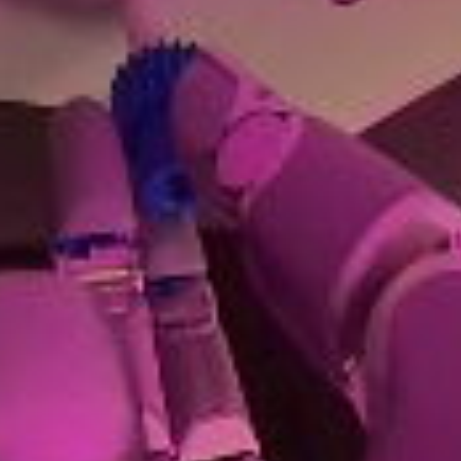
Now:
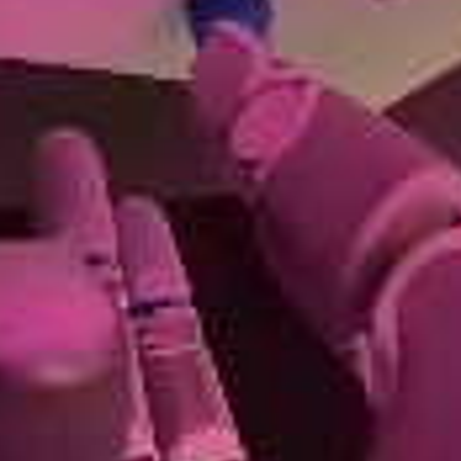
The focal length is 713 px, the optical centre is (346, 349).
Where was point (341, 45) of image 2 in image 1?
[297, 62]
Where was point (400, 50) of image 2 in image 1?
[367, 70]
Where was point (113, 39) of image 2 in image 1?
[2, 59]
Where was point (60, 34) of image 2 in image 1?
out of view
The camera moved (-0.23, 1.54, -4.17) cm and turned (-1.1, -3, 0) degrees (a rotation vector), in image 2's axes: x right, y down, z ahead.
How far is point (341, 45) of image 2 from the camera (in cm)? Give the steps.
Same point in image 1: (297, 62)
Lens distortion: too large to triangulate
Estimated depth ≈ 24.4 cm
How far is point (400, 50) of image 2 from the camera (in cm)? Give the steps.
Same point in image 1: (367, 70)
Lens distortion: too large to triangulate
Estimated depth ≈ 27.3 cm
